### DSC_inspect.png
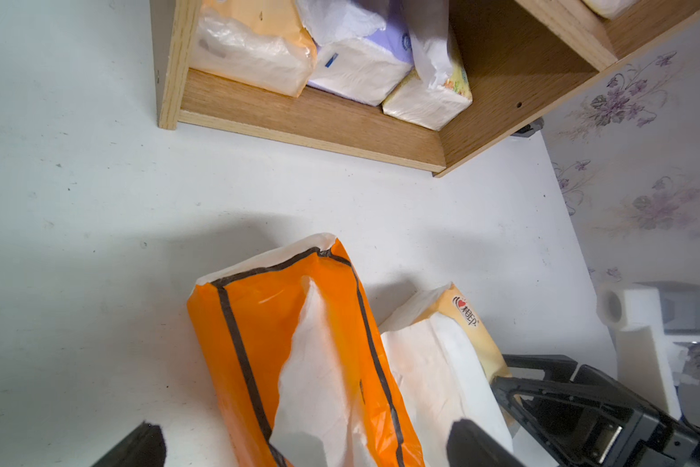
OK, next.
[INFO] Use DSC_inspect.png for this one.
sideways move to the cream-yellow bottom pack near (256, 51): left: 36 mm
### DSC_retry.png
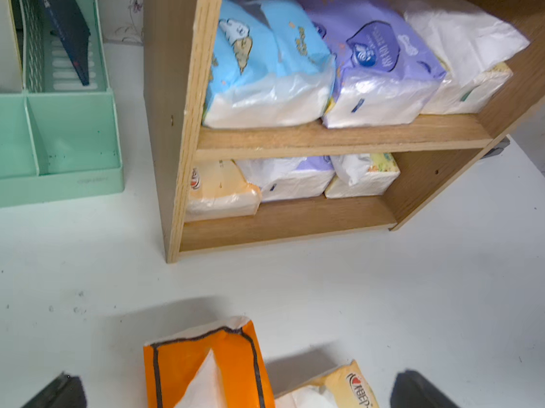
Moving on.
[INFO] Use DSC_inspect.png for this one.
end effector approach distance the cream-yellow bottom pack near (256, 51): 188 mm
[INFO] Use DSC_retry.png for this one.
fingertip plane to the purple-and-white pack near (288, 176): 282 mm
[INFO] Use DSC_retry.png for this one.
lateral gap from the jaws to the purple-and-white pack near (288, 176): right: 55 mm
